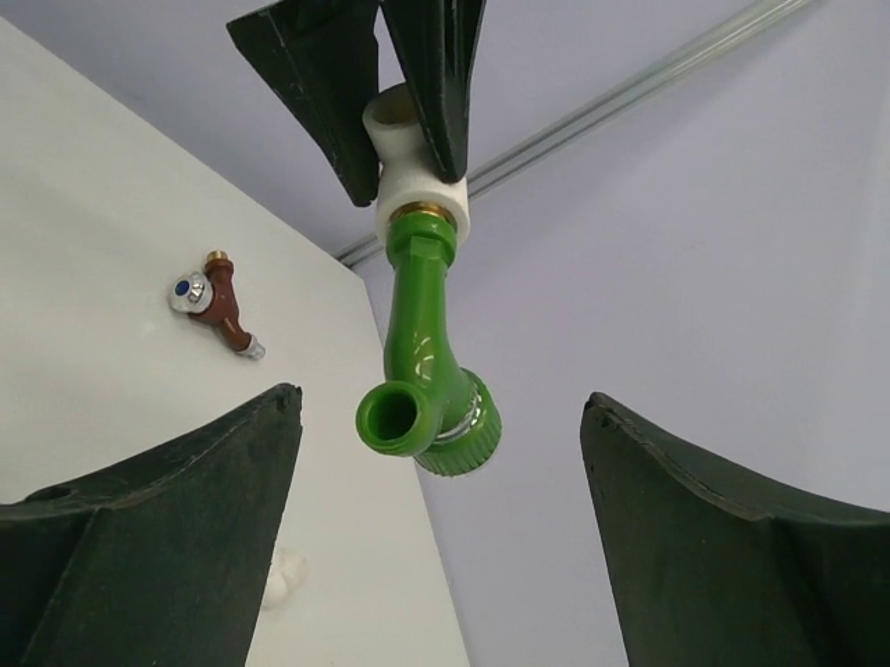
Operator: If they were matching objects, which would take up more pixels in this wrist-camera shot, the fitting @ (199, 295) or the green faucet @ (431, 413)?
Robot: the green faucet
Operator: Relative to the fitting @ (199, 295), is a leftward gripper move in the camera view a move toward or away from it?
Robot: toward
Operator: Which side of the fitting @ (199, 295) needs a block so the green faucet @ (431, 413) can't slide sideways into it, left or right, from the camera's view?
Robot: right
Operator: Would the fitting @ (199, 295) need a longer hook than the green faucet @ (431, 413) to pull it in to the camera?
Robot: yes
